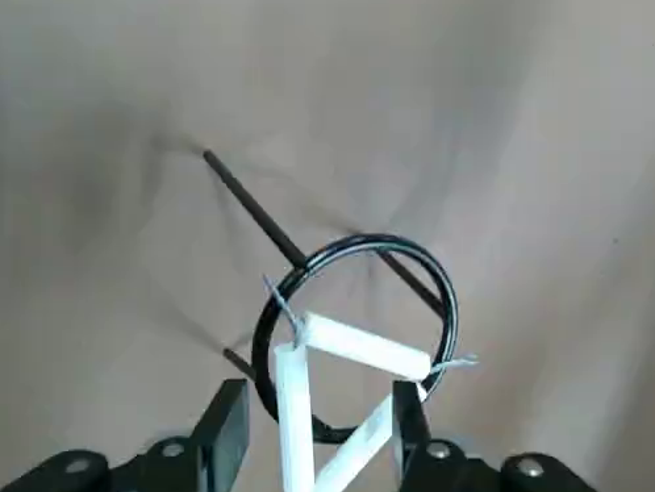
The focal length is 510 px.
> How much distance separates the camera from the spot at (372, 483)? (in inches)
The spot at (372, 483) lies at roughly 14.9 inches from the camera.
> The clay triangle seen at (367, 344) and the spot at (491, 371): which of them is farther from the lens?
Of the clay triangle seen at (367, 344) and the spot at (491, 371), the more distant from the viewpoint is the spot at (491, 371).
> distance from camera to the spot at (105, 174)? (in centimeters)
The distance from the camera to the spot at (105, 174) is 25.5 centimeters.
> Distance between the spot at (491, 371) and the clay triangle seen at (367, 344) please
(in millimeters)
Between the spot at (491, 371) and the clay triangle seen at (367, 344), the distance is 264 millimeters.
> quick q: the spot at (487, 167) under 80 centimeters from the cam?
Yes.
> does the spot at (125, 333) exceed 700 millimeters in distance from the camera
No.
